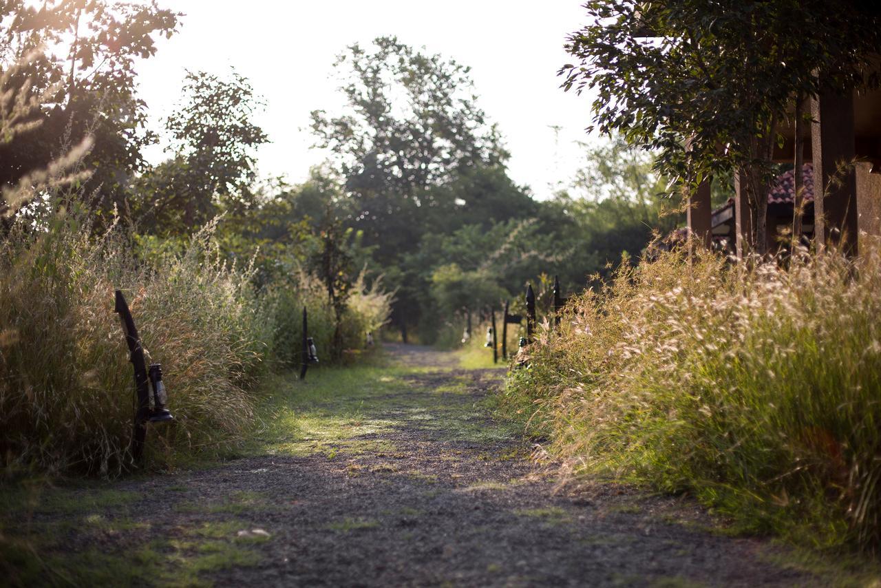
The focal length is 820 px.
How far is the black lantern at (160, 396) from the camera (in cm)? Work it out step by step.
Endpoints: (159, 363), (161, 421)
Actual size ≈ 34.7 cm
Size in pixels = √((161 - 159)² + (421 - 363)²) = 58 px
Distance = focal length · actual size / size in pixels = 820 · 34.7 / 58 = 490.6 cm
